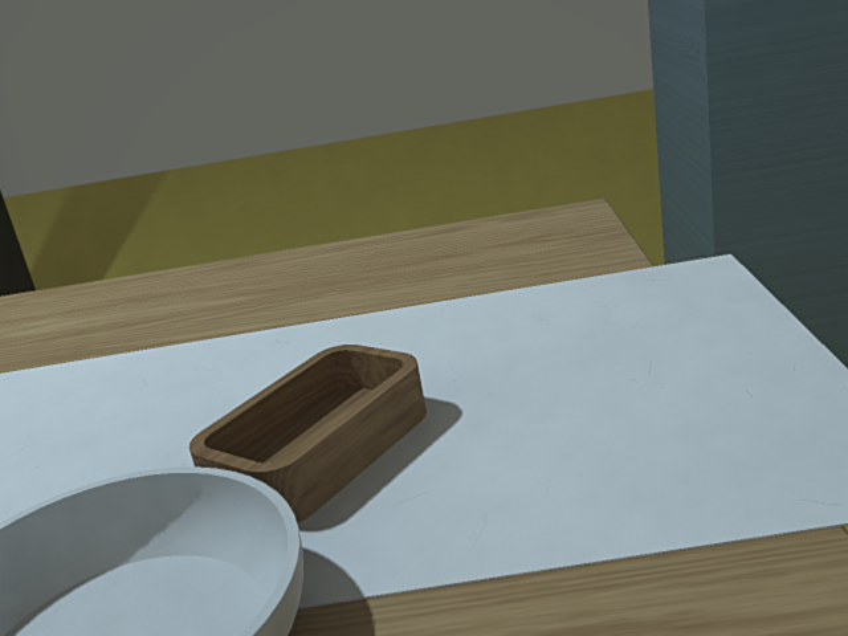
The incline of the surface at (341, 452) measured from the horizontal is 90 deg.
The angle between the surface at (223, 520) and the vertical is 27 deg.
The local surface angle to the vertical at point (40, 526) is 7 deg.
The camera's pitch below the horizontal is 23 deg.
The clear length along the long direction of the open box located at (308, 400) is 4 inches.
